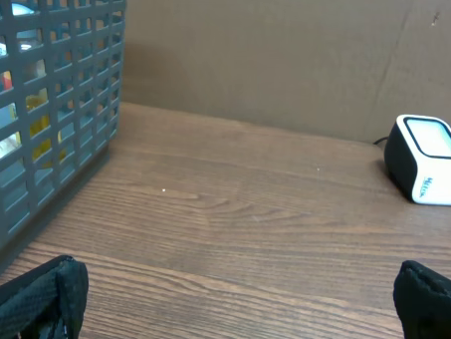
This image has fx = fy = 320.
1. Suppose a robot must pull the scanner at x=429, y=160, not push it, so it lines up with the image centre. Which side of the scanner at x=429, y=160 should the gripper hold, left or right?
left
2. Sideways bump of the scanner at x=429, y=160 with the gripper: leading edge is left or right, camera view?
right
